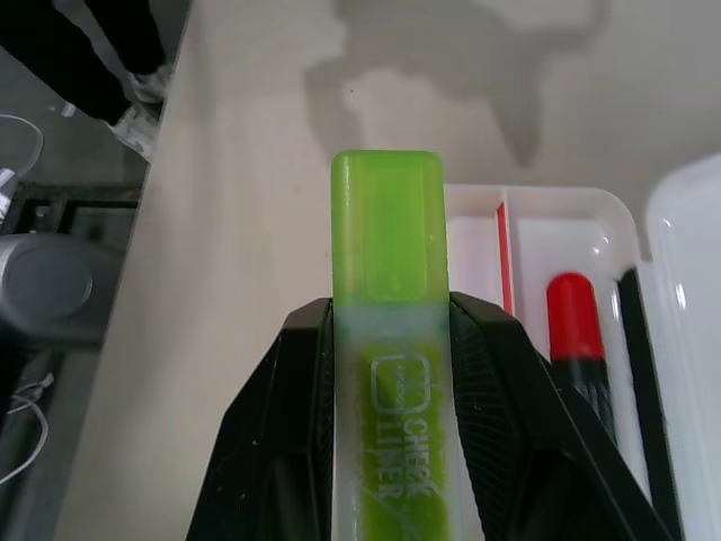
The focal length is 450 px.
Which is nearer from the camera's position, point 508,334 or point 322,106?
point 508,334

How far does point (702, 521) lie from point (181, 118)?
0.907 ft

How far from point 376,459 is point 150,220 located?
0.582ft

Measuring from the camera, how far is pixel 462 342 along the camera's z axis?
0.085 metres

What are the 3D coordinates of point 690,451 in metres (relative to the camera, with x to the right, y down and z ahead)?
(0.115, 0.062, 0.151)

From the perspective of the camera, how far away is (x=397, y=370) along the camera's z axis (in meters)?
0.086

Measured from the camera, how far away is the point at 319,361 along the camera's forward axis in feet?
0.237

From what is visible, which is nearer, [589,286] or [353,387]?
[353,387]

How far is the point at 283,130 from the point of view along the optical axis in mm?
225

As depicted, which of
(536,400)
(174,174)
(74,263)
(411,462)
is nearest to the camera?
(536,400)

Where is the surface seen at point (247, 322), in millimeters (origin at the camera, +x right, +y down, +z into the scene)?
(-46, 23, 191)

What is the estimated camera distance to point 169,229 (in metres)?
0.212

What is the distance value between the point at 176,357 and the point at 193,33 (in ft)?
0.605

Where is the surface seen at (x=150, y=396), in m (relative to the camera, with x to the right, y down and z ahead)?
(-0.086, 0.053, 0.187)

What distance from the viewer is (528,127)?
0.211 metres

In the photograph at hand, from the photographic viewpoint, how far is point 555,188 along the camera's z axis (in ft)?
0.628

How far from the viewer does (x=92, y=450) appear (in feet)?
0.598

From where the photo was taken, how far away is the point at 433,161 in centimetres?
9.9

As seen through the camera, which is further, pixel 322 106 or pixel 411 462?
pixel 322 106

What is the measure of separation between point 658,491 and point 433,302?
0.401 feet

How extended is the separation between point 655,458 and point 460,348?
0.380ft

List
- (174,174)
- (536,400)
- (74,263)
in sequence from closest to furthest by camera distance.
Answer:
1. (536,400)
2. (174,174)
3. (74,263)
